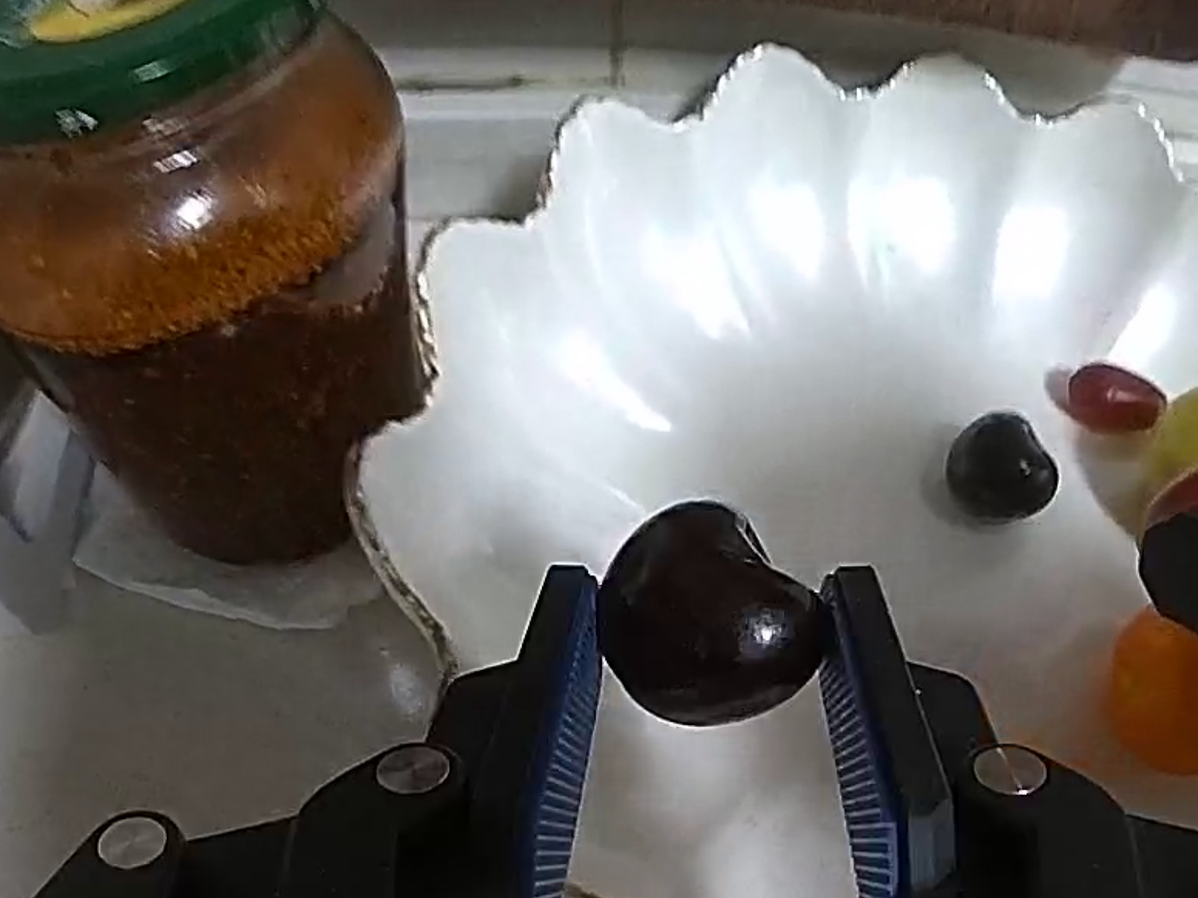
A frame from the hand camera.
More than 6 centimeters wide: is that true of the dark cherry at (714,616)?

Nope

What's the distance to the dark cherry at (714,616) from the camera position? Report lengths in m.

About 0.110 meters

